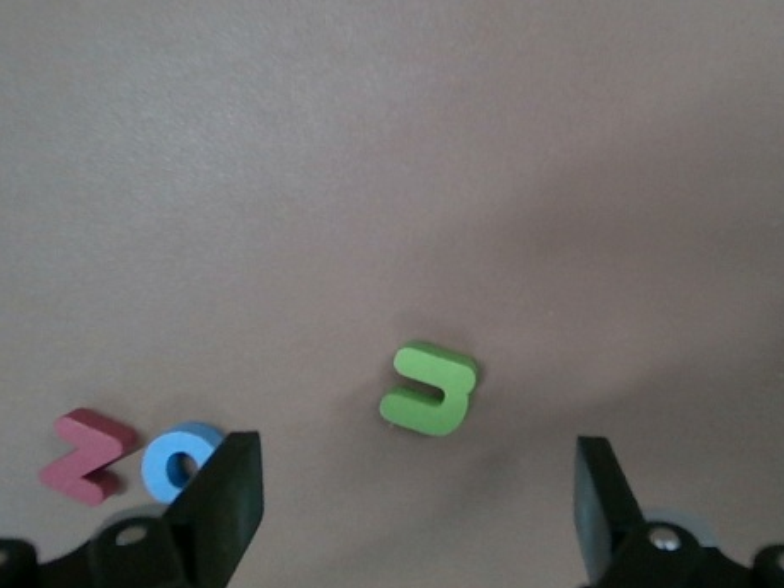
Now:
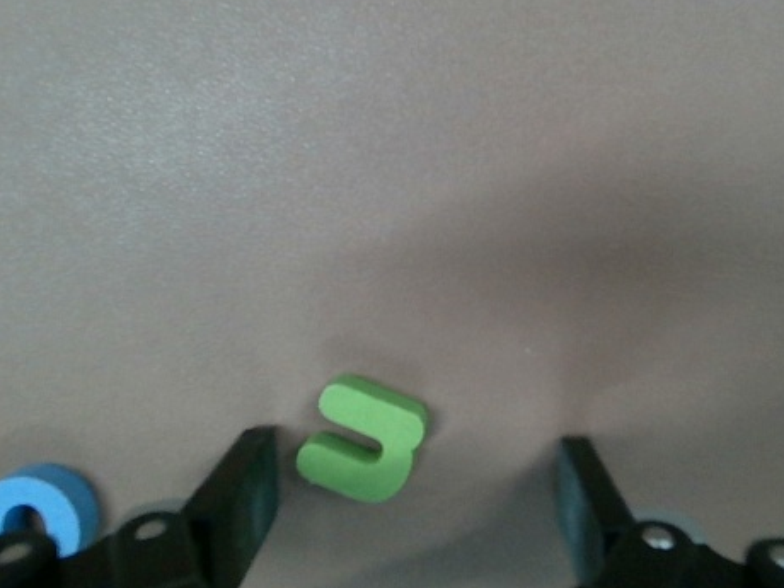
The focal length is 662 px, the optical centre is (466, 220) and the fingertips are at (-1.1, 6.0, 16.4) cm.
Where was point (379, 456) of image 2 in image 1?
[442, 400]
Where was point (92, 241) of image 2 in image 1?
[211, 252]
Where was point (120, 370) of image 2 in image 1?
[240, 349]
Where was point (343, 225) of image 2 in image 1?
[401, 226]
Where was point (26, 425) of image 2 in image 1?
[174, 394]
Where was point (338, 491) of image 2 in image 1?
[413, 428]
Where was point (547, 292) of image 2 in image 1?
[564, 267]
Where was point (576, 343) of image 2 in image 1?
[589, 305]
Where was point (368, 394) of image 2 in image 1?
[431, 354]
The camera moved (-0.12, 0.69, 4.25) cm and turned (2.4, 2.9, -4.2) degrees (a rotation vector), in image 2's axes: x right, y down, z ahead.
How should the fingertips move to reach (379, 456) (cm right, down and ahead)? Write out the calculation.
In image 1: (442, 400)
Lens distortion: small
Corrected for the turn = (442, 400) rotated by (-2.4, -2.9, 4.2) degrees = (393, 427)
Parallax in y = 427 − 456 = -29 px
Pixels from centre = 427 − 220 = 207 px
Depth = (focal length × move down − pixels from centre × move ahead) / parallax = (662 × 0.69 − 207 × 4.25) / (-29) = (456.78 − 879.75) / (-29) = -422.97 / (-29) = 14.6 cm
Right of the camera = (x − centre x) × depth / focal length = (379 − 466) × 14.6 / 662 = -1.9 cm
Down from the camera = (y − centre y) × depth / focal length = (456 − 220) × 14.6 / 662 = 5.2 cm
From the fingertips = (right, down, depth) − fingertips = (-1.9, 5.2, 14.6) − (-1.1, 6.0, 16.4) = (-0.8, -0.8, -1.8) cm
Between the fingers? yes
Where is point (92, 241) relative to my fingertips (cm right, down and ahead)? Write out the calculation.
In image 1: (211, 252)
Lens distortion: small
Corrected for the turn = (211, 252) rotated by (-2.4, -2.9, 4.2) degrees = (168, 260)
Parallax in x = 168 − 92 = 76 px
Pixels from centre = 168 − 466 = -298 px
Depth = (focal length × move right − pixels from centre × move ahead) / parallax = (662 × (-0.12) − (-298) × 4.25) / 76 = (-79.44 − (-1266.5)) / 76 = 1187.06 / 76 = 15.6 cm
Right of the camera = (x − centre x) × depth / focal length = (92 − 466) × 15.6 / 662 = -8.8 cm
Down from the camera = (y − centre y) × depth / focal length = (241 − 220) × 15.6 / 662 = 0.5 cm
From the fingertips = (right, down, depth) − fingertips = (-8.8, 0.5, 15.6) − (-1.1, 6.0, 16.4) = (-7.7, -5.5, -0.8) cm
Between the fingers? no
